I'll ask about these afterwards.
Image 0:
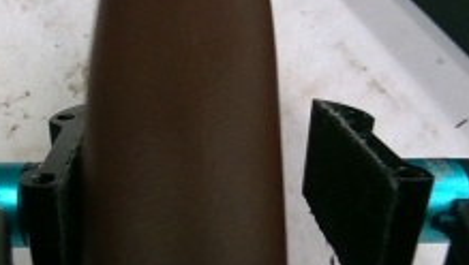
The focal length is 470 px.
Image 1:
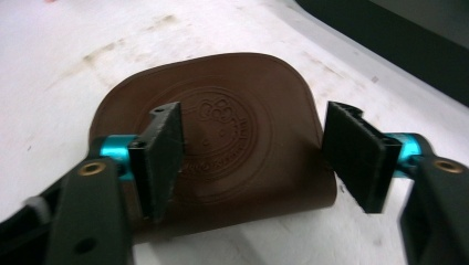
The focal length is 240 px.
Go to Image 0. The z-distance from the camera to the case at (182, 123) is 3.2 inches.
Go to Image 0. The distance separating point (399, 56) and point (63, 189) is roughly 5.6 inches.
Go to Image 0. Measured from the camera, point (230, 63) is 3.5 inches away.
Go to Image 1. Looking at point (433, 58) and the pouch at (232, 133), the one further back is point (433, 58).
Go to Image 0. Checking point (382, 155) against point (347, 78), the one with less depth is point (382, 155).
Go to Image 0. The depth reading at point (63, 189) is 3.0 inches.
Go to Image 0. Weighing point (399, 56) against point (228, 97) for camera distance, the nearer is point (228, 97).
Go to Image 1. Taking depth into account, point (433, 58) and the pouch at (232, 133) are 5.4 inches apart.
